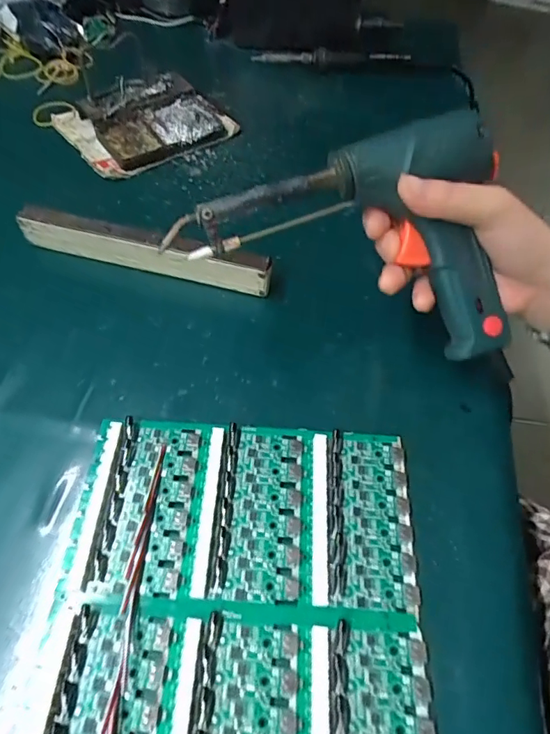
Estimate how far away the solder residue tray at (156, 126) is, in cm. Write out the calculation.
Opposite edges: (51, 114), (239, 133)
Actual size ≈ 18.1 cm
Apparent size = √((239 - 51)² + (133 - 114)²) = 189 px
Focal length ≈ 500 px
Depth = focal length × actual size / apparent size = 500 × 18.1 / 189 = 47.9 cm
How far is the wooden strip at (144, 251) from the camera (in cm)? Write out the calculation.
Opposite edges: (17, 222), (270, 278)
Actual size ≈ 19.7 cm
Apparent size = √((270 - 17)² + (278 - 222)²) = 259 px
Depth = focal length × actual size / apparent size = 500 × 19.7 / 259 = 38.0 cm
